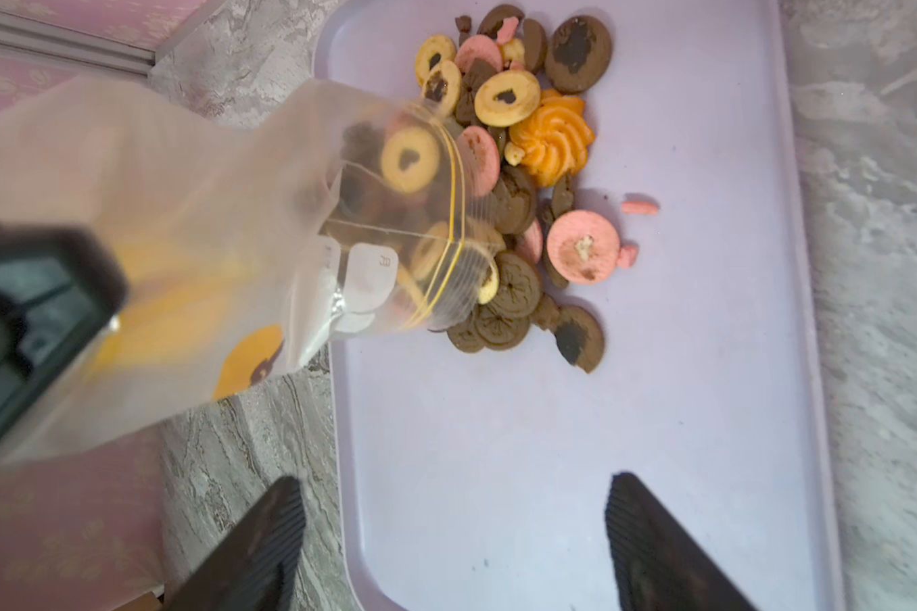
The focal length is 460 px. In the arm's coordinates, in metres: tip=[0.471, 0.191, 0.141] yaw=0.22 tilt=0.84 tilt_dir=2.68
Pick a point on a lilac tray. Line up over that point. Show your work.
Lilac tray: at (642, 443)
Spot straight below the gripper: (649, 382)
Offset right in the picture ≈ -0.004 m
Offset up in the picture ≈ -0.025 m
Picture right, in the arm's axes = (cos(yaw), sin(yaw)) = (cos(0.22), sin(0.22)) = (0.976, 0.218)
Picture up, in the arm's axes = (-sin(yaw), cos(yaw)) = (-0.218, 0.976)
Move = offset right × picture right + offset up × picture up = -0.004 × (0.976, 0.218) + (-0.025) × (-0.218, 0.976) = (0.002, -0.025) m
Goal = tip + move = (0.471, 0.191) + (0.002, -0.025) = (0.473, 0.166) m
Distance to move = √(0.002² + (-0.025)²) = 0.025 m
Lined up to begin with (within 0.02 m)? 0.025 ≥ 0.02, so no
